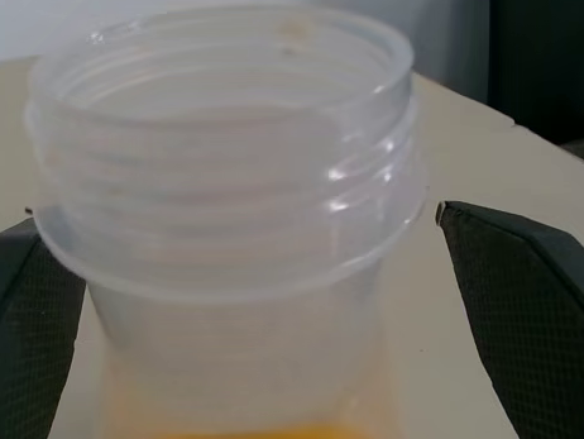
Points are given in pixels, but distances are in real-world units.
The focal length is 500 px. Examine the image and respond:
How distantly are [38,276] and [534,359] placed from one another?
0.237 ft

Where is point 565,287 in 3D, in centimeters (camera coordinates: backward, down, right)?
(-7.0, 0.9, 3.6)

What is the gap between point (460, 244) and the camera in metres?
0.096

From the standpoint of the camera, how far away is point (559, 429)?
0.071 m

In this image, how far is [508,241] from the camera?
0.080 metres

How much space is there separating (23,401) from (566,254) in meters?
0.078

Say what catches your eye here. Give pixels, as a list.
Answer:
- clear flask (224, 222)

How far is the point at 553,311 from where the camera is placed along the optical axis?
2.81 inches

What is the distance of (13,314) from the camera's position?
0.061 meters

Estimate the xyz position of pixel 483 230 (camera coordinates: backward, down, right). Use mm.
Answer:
(-87, 2, 32)

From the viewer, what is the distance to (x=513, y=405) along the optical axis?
0.262 feet

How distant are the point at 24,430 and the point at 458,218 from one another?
80 millimetres

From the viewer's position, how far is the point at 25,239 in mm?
71

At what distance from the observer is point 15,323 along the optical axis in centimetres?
6.2
